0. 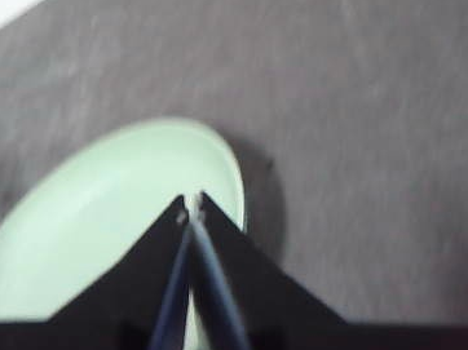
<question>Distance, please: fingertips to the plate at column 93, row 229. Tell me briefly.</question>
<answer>About 0.236m from the plate at column 93, row 229.</answer>
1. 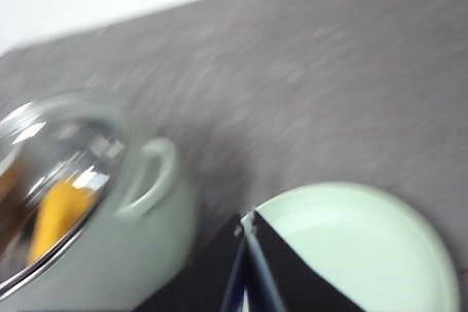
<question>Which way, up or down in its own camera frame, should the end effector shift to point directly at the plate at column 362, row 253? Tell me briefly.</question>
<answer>Down in the wrist-cam view.</answer>
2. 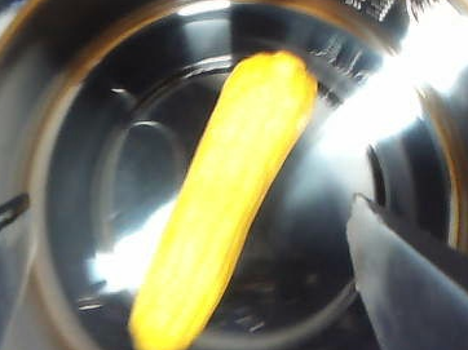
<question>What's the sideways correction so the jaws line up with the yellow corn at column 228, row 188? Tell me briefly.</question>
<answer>Maybe 0.014m to the right.</answer>
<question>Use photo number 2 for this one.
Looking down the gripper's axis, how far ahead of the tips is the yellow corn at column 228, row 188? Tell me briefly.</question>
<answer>The yellow corn at column 228, row 188: 0.086m.</answer>
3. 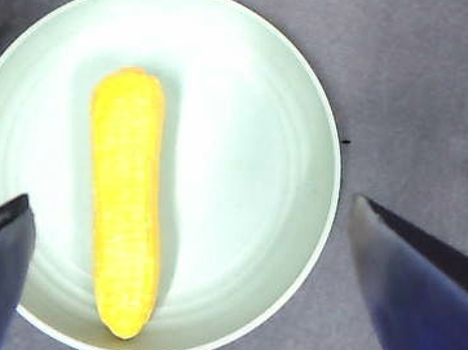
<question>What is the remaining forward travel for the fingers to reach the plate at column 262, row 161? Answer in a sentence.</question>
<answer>I'd say 0.180m.</answer>
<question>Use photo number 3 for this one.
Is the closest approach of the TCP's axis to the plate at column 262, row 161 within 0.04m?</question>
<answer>no</answer>
